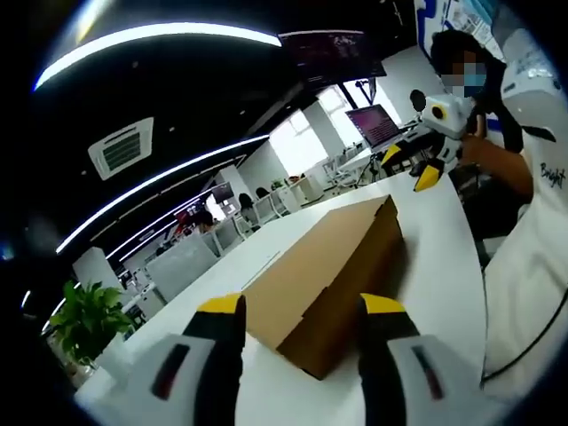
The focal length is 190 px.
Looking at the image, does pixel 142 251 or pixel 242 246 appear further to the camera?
pixel 142 251

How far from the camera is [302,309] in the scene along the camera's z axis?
0.538ft

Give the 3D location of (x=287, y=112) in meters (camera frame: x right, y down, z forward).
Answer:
(-0.295, -2.847, 4.574)

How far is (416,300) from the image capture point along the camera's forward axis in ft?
0.609

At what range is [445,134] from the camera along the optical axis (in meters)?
0.217

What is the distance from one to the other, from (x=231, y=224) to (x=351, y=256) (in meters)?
2.282

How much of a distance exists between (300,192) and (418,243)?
4688 millimetres

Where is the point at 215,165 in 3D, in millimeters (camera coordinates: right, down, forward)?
(-2325, -1420, 4770)

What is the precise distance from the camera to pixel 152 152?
91.06 inches

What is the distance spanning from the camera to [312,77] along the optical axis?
2.275 feet

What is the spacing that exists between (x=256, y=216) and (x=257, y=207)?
170mm

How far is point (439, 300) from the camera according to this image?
0.160 metres

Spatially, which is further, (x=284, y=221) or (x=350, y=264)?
(x=284, y=221)

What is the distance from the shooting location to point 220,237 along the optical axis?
2.095m

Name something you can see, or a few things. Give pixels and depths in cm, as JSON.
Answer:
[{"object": "closed brown cardboard shoe box", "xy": [328, 266], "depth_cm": 21.2}, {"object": "white table", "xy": [439, 266], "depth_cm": 20.4}]

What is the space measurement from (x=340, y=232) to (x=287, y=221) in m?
0.771

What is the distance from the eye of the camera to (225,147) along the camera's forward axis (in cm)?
411.1

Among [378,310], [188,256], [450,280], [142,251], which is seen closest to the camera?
[378,310]
